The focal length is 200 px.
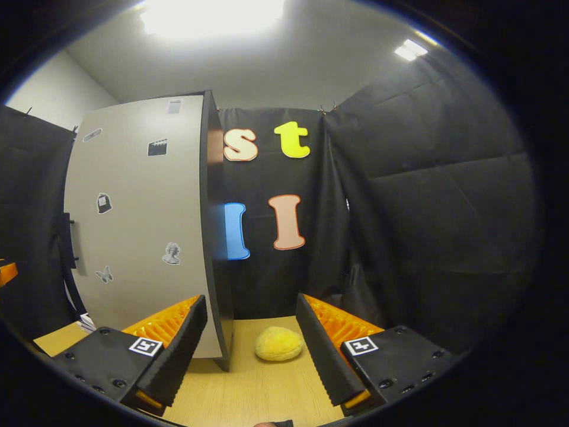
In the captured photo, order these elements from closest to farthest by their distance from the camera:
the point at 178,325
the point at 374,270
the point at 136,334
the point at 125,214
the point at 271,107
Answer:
the point at 136,334 → the point at 178,325 → the point at 125,214 → the point at 374,270 → the point at 271,107

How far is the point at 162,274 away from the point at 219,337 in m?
0.224

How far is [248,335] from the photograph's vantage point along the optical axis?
575mm

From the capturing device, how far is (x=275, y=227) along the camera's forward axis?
0.926 meters

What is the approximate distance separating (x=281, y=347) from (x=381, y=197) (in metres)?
0.698

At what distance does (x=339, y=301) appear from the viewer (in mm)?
883

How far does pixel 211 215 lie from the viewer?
1.271 feet

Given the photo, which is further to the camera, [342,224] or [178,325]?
[342,224]

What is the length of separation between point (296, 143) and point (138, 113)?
842mm

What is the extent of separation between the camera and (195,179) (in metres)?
0.345

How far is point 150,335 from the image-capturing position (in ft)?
0.203

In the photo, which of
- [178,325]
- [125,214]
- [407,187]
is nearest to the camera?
[178,325]

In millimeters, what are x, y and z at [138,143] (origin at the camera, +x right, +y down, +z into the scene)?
(-315, -185, 300)

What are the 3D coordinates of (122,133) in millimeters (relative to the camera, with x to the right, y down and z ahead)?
(-368, -223, 283)

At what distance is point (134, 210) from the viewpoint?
0.300 meters

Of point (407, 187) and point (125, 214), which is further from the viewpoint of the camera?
point (407, 187)

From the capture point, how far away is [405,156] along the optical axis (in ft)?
1.872

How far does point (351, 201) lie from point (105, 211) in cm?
95.0

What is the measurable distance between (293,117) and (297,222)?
28.58 inches

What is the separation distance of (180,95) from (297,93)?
1034 millimetres

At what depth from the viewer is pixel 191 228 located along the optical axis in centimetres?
33.8

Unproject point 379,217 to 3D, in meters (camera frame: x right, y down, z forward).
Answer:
(0.401, 0.016, 0.727)

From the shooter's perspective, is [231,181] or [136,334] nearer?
[136,334]
